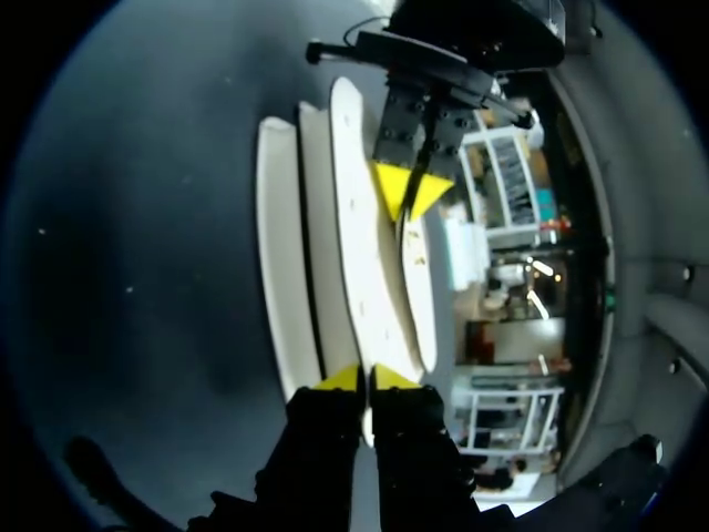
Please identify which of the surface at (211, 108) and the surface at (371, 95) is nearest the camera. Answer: The surface at (211, 108).
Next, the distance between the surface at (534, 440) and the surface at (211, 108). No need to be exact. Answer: 465 centimetres.
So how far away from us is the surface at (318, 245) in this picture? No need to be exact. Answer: 14 centimetres.
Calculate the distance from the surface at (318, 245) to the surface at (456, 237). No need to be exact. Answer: 166 centimetres.
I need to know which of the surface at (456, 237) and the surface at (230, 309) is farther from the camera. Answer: The surface at (456, 237).
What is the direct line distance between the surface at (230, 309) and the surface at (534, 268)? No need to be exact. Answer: 450 centimetres.
